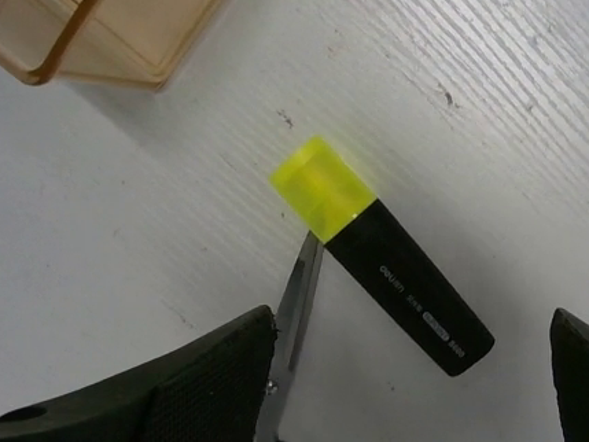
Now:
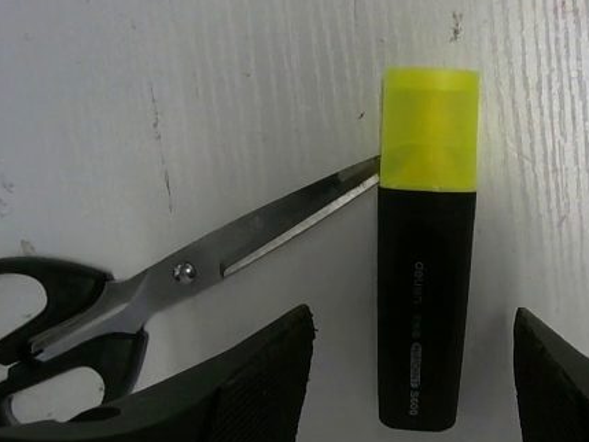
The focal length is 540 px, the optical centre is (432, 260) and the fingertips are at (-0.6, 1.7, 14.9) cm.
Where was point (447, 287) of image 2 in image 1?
[413, 267]
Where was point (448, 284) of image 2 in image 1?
[411, 265]
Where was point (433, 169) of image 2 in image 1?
[341, 207]
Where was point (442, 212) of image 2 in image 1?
[368, 226]
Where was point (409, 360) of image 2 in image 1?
[430, 326]
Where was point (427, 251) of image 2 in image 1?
[380, 257]
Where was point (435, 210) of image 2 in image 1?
[364, 229]
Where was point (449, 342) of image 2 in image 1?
[444, 296]
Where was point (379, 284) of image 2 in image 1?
[375, 298]
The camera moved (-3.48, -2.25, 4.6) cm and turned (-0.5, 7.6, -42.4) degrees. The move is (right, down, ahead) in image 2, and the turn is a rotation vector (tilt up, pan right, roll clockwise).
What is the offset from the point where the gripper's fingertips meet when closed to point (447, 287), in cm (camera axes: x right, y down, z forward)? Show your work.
Same point in image 1: (413, 267)
Lens distortion: small
Corrected for the turn = (413, 267) rotated by (0.5, -7.6, 42.4) degrees = (349, 222)
Parallax in x = 349 - 447 = -98 px
Pixels from centre = 349 - 432 = -83 px
Depth = (focal length * move right - pixels from centre * move ahead) / parallax = (540 * (-3.48) - (-83) * 4.6) / (-98) = (-1879.2 - (-381.8)) / (-98) = -1497.4 / (-98) = 15.3 cm
Right of the camera = (x - centre x) * depth / focal length = (447 - 432) * 15.3 / 540 = 0.4 cm
Down from the camera = (y - centre y) * depth / focal length = (287 - 260) * 15.3 / 540 = 0.8 cm
Offset = (right, down, depth) - fingertips = (0.4, 0.8, 15.3) - (-0.6, 1.7, 14.9) = (1.0, -0.9, 0.4) cm
Between the fingers? maybe
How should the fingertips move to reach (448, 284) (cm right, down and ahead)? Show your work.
Same point in image 1: (411, 265)
Lens distortion: small
Corrected for the turn = (411, 265) rotated by (0.5, -7.6, 42.4) degrees = (349, 219)
Parallax in x = 349 - 448 = -99 px
Pixels from centre = 349 - 432 = -83 px
Depth = (focal length * move right - pixels from centre * move ahead) / parallax = (540 * (-3.48) - (-83) * 4.6) / (-99) = (-1879.2 - (-381.8)) / (-99) = -1497.4 / (-99) = 15.1 cm
Right of the camera = (x - centre x) * depth / focal length = (448 - 432) * 15.1 / 540 = 0.4 cm
Down from the camera = (y - centre y) * depth / focal length = (284 - 260) * 15.1 / 540 = 0.7 cm
Offset = (right, down, depth) - fingertips = (0.4, 0.7, 15.1) - (-0.6, 1.7, 14.9) = (1.0, -1.0, 0.2) cm
Between the fingers? maybe
